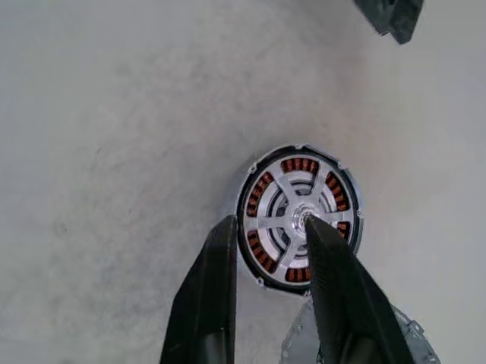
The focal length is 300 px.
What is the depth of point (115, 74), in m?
0.162
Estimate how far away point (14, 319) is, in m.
0.134
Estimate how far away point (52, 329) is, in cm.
14.0
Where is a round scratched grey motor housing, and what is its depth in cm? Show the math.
Pixel: (296, 182)
Opposite edges: (243, 257), (349, 172)
Size in the image = sqrt((349 - 243)**2 + (257 - 172)**2) = 136 px
Real size ~ 8.0 cm
Distance from the camera = focal length * real size / size in the image = 300 * 8.0 / 136 = 17.6 cm
